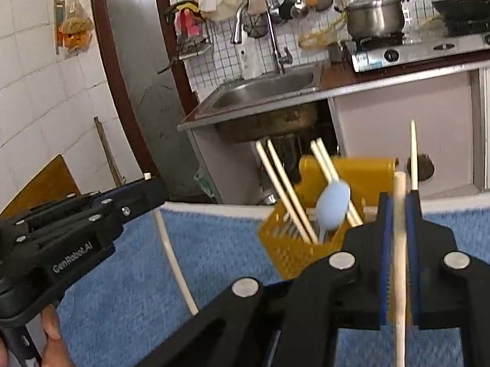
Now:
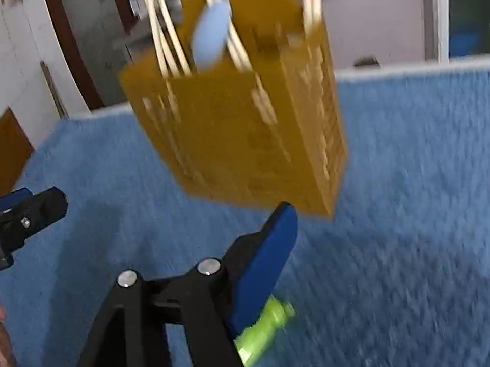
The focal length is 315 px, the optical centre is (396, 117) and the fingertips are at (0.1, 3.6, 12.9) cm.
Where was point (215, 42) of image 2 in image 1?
[338, 212]
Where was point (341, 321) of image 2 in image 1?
out of view
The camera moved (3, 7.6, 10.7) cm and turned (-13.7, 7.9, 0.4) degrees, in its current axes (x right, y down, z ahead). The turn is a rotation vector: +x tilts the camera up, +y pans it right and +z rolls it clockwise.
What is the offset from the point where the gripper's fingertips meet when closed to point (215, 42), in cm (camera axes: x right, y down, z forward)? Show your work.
In image 1: (338, 212)
Lens distortion: too large to triangulate
Depth ≈ 19.1 cm
Right of the camera ≈ -12.8 cm
Down from the camera ≈ -5.3 cm
From the fingertips = (right, down, depth) - fingertips = (-12.8, -5.3, 19.1) - (0.1, 3.6, 12.9) = (-12.9, -8.9, 6.2) cm
If I closed now, would that point be between the fingertips? no
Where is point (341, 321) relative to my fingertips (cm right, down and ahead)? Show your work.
In image 1: out of view, so can't triangulate
Depth ≈ 16.0 cm
Right of the camera ≈ -3.4 cm
Down from the camera ≈ 12.5 cm
From the fingertips = (right, down, depth) - fingertips = (-3.4, 12.5, 16.0) - (0.1, 3.6, 12.9) = (-3.5, 8.9, 3.1) cm
If I closed now, would that point be between the fingertips? no
